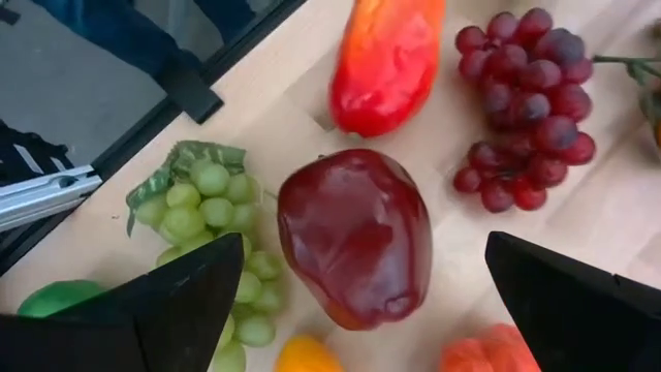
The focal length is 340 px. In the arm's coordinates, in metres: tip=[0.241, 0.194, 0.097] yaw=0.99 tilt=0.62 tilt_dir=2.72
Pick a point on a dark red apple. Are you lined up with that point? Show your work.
Dark red apple: at (355, 237)
Going straight down, the gripper lands at: (366, 253)
Gap right in the image ≈ -0.004 m
Gap up in the image ≈ 0.007 m
Image right, in the arm's axes = (cos(yaw), sin(yaw)) = (cos(0.99), sin(0.99)) = (0.549, 0.836)
Image up, in the arm's axes = (-sin(yaw), cos(yaw)) = (-0.836, 0.549)
Move = gap right · image right + gap up · image up = -0.004 · (0.549, 0.836) + 0.007 · (-0.836, 0.549) = (-0.008, 0.000) m
Target = tip + move = (0.241, 0.194) + (-0.008, 0.000) = (0.233, 0.194) m
Distance to move = √((-0.008)² + 0.000²) = 0.008 m
Lined up (within 0.02 m)? 0.008 < 0.02, so yes
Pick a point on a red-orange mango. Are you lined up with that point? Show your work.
Red-orange mango: at (385, 57)
Going straight down, the gripper lands at: (366, 253)
Gap right in the image ≈ 0.013 m
Gap up in the image ≈ 0.106 m
Image right, in the arm's axes = (cos(yaw), sin(yaw)) = (cos(0.99), sin(0.99)) = (0.549, 0.836)
Image up, in the arm's axes = (-sin(yaw), cos(yaw)) = (-0.836, 0.549)
Move = gap right · image right + gap up · image up = 0.013 · (0.549, 0.836) + 0.106 · (-0.836, 0.549) = (-0.081, 0.069) m
Target = tip + move = (0.241, 0.194) + (-0.081, 0.069) = (0.160, 0.263) m
Distance to move = √((-0.081)² + 0.069²) = 0.106 m
Lined up (within 0.02 m)? 0.106 ≥ 0.02, so no
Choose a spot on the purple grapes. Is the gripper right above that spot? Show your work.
Purple grapes: at (527, 98)
Going straight down, the gripper lands at: (366, 253)
Gap right in the image ≈ 0.087 m
Gap up in the image ≈ 0.080 m
Image right, in the arm's axes = (cos(yaw), sin(yaw)) = (cos(0.99), sin(0.99)) = (0.549, 0.836)
Image up, in the arm's axes = (-sin(yaw), cos(yaw)) = (-0.836, 0.549)
Move = gap right · image right + gap up · image up = 0.087 · (0.549, 0.836) + 0.080 · (-0.836, 0.549) = (-0.019, 0.117) m
Target = tip + move = (0.241, 0.194) + (-0.019, 0.117) = (0.222, 0.311) m
Distance to move = √((-0.019)² + 0.117²) = 0.119 m
Lined up (within 0.02 m)? 0.119 ≥ 0.02, so no
